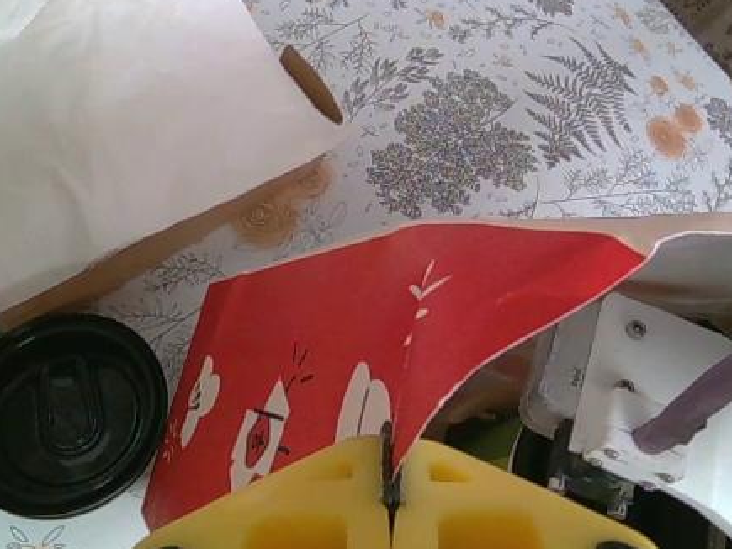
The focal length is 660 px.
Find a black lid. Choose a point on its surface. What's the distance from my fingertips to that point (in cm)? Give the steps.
Where the fingertips would meet: pixel (390, 471), depth ≈ 9.4 cm
Black lid: pixel (59, 408), depth ≈ 30.5 cm
Ahead = object depth - fingertip depth = 30.5 - 9.4 = 21.1 cm
Right of the fingertips ≈ -15.1 cm
Down from the fingertips ≈ 4.8 cm
Total distance = √(ahead² + right² + down²) = √(21.1² + (-15.1)² + 4.8²) = 26.4 cm
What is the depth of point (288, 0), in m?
0.48
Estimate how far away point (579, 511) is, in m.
0.07
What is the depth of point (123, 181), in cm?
32.5
